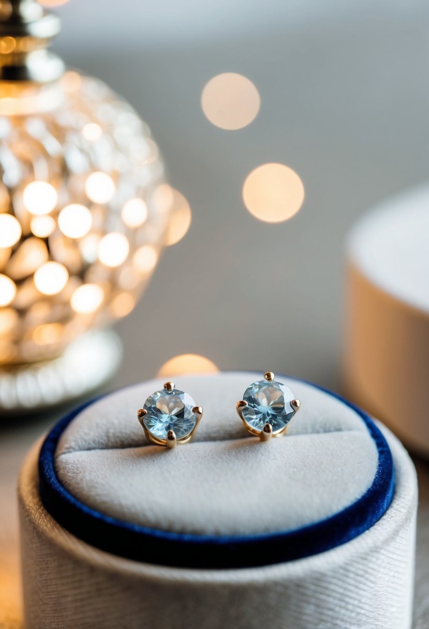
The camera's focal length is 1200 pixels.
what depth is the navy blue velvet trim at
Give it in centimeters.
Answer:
14.2
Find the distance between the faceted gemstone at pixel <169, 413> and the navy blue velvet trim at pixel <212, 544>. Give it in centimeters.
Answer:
2.1
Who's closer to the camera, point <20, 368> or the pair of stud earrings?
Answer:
pair of stud earrings
